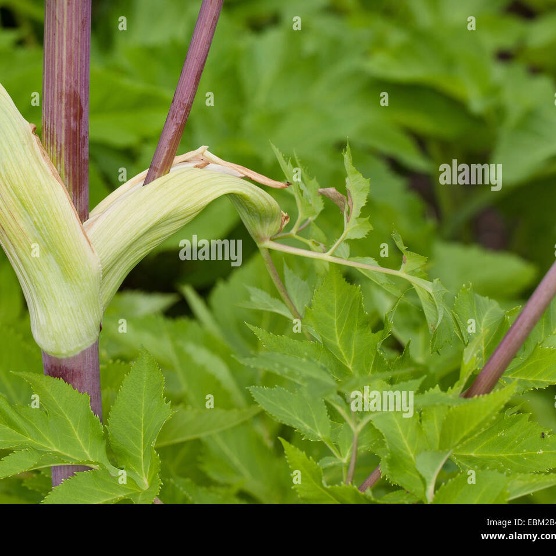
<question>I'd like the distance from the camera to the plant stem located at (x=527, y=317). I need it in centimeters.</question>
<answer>58.7 centimeters</answer>
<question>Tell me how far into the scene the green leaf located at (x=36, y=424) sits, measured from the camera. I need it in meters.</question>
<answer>0.611 meters</answer>
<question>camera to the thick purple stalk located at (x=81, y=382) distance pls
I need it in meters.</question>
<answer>0.629 meters</answer>
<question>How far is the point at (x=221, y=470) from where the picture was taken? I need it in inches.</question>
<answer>34.3 inches</answer>
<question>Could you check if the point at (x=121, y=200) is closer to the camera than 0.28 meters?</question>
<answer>no</answer>
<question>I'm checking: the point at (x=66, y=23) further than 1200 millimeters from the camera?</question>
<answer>no</answer>
